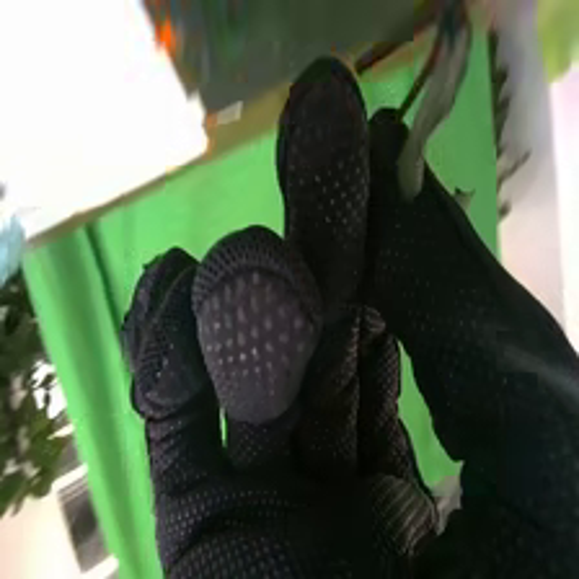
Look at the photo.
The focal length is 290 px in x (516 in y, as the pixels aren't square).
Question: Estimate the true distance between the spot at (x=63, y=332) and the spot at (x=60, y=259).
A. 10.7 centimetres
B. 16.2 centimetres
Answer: B. 16.2 centimetres

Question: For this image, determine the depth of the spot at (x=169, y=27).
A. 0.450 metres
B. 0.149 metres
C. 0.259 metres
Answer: B. 0.149 metres

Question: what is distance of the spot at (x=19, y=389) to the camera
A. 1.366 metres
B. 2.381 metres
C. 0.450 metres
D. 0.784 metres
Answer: B. 2.381 metres

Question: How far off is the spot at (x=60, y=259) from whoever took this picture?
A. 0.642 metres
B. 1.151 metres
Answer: B. 1.151 metres

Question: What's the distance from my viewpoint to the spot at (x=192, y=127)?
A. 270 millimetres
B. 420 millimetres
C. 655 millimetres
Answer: A. 270 millimetres

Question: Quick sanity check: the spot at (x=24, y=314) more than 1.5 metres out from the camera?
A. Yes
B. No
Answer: A. Yes

